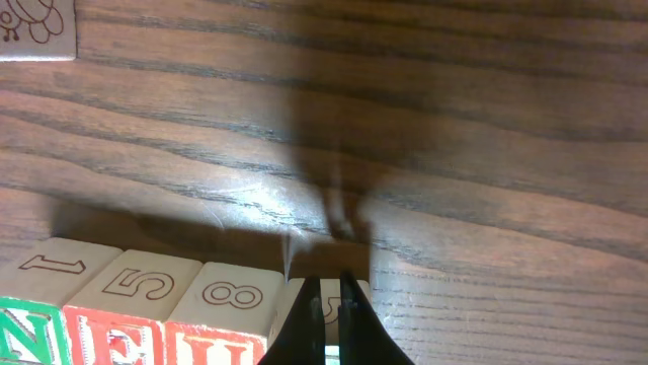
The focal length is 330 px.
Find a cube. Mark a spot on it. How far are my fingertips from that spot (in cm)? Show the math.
Where the fingertips would meet: pixel (320, 301), depth ≈ 9.5 cm
Cube: pixel (219, 322), depth ≈ 9.4 cm
Ahead = object depth - fingertip depth = 9.4 - 9.5 = -0.1 cm
Right of the fingertips ≈ -2.9 cm
Down from the fingertips ≈ 0.6 cm
Straight-line distance = √(ahead² + right² + down²) = √((-0.1)² + (-2.9)² + 0.6²) = 3.0 cm
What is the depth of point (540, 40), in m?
0.09
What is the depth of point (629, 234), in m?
0.11
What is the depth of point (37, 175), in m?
0.11
